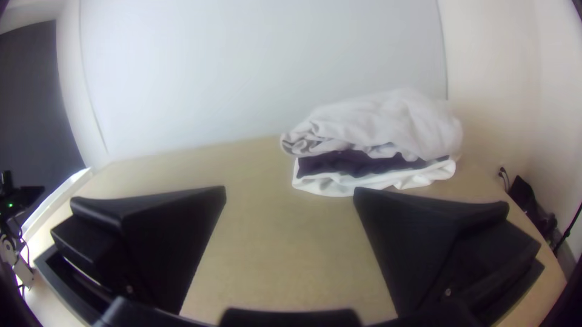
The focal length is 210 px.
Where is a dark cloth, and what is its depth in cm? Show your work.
Location: (352, 163)
Edges: (362, 151), (362, 176)
Size in the image = 176 - 151 = 25 px
Real size ≈ 3.7 cm
Distance = focal length * real size / size in the image = 210 * 3.7 / 25 = 31.1 cm
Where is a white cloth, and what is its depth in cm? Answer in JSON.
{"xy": [382, 124], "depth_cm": 28.2}
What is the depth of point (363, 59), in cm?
65.2
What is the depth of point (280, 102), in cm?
73.7
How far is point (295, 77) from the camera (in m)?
0.698
